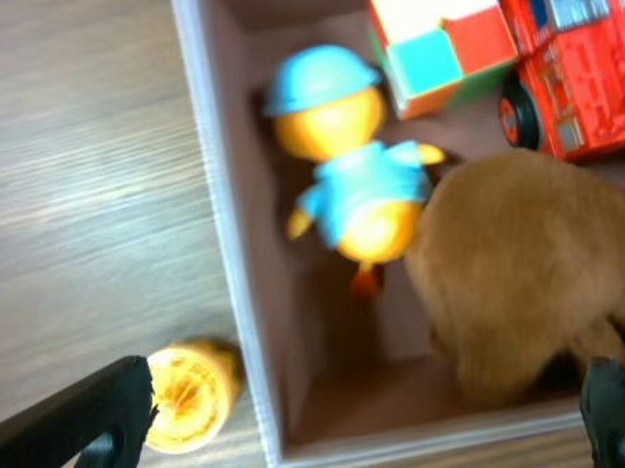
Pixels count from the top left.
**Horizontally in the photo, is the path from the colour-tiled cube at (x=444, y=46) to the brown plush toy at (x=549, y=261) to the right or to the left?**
Right

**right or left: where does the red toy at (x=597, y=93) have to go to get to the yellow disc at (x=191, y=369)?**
Left

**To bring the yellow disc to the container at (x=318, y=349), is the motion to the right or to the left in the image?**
Right

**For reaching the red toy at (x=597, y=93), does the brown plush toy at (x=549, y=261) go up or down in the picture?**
Up

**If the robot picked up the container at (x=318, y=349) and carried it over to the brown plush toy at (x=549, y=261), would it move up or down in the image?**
Up

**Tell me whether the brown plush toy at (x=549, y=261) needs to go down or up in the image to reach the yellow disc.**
Down

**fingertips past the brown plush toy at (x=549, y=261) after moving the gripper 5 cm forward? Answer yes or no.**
No

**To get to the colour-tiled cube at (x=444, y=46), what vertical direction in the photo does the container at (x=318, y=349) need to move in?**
Up

